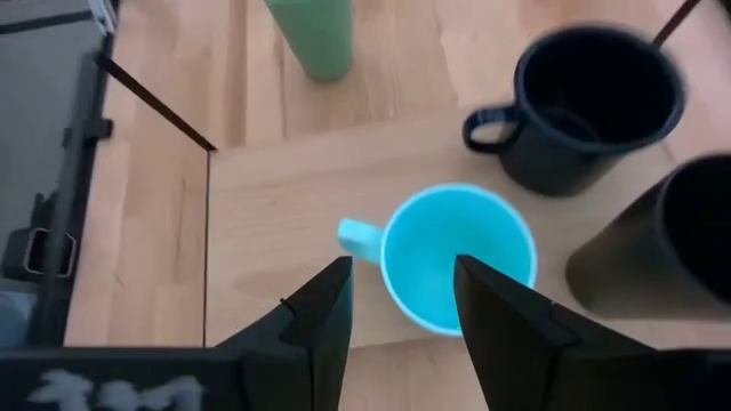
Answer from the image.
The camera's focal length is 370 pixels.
Under the convention that brightness falls off with distance from the lens in a depth image, which object shows up more brightly, the tall black cup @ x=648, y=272 or the dark mug @ x=600, y=96? The tall black cup.
Is the gripper's horizontal pixel coordinate smaller or larger than the tall black cup's, when x is measured from the right edge of the camera image? Larger.
If the tall black cup and the dark mug @ x=600, y=96 were towed in a line straight toward the camera, would the dark mug @ x=600, y=96 be in front? No.
Would the claim 'the bright blue mug @ x=455, y=220 sits to the left of the dark mug @ x=600, y=96 from the camera's view' be a mistake? No.
If the robot clears objects from left to right in the image, which does it pick first, the tall black cup or the bright blue mug @ x=455, y=220? The bright blue mug.
Which of the tall black cup or the dark mug @ x=600, y=96 sits with a smaller gap to the image's lower border? The tall black cup.
